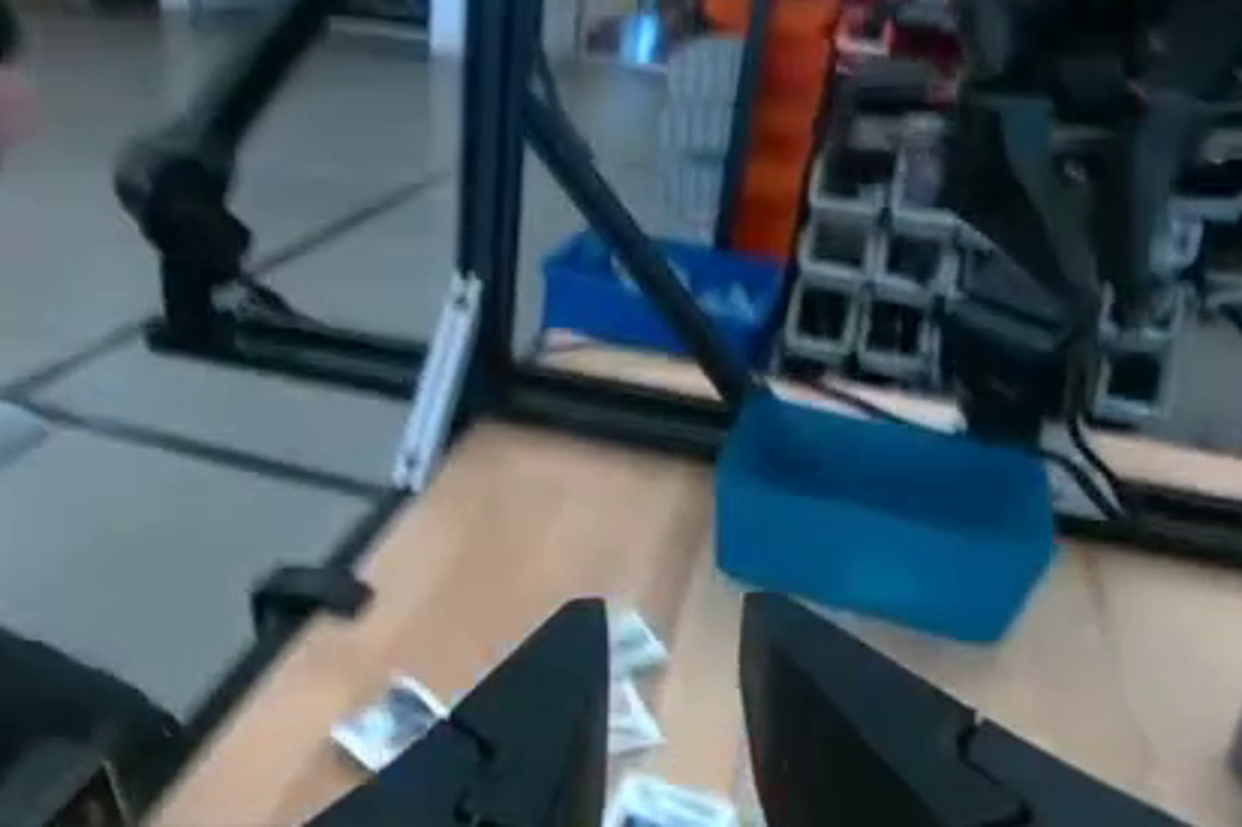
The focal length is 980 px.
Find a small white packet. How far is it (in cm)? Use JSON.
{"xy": [374, 735], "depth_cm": 42.9}
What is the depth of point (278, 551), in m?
1.846
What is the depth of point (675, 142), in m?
2.605
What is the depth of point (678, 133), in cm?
259.2
